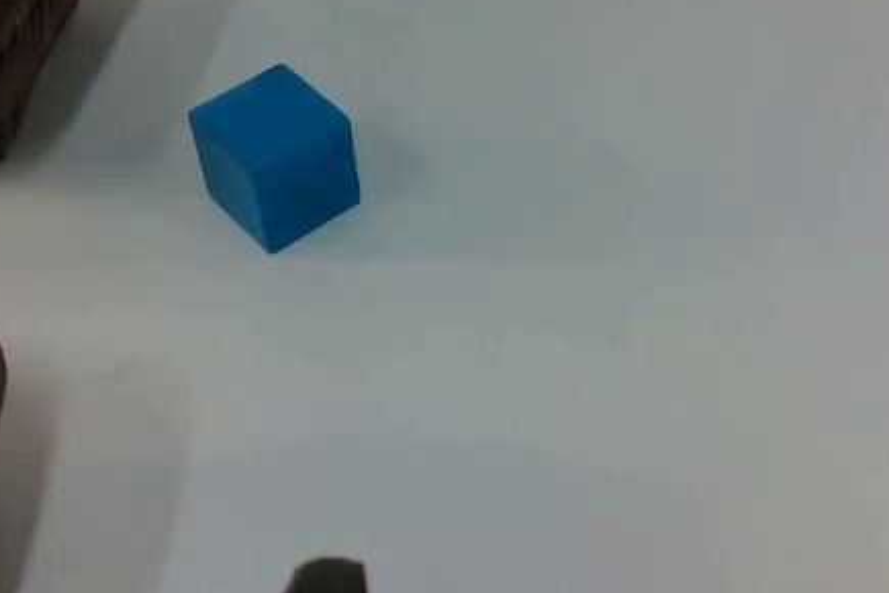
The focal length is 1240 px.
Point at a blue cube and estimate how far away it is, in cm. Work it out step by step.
Position in the image: (272, 142)
Edge pixels: (241, 84), (316, 227)
Span in pixels = sqrt((316 - 241)**2 + (227 - 84)**2) = 161 px
Physical span ~ 6.7 cm
Depth = focal length * physical span / span in pixels = 1240 * 6.7 / 161 = 51.6 cm
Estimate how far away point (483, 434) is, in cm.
46.1
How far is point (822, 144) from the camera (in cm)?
55.1
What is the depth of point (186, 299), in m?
0.513
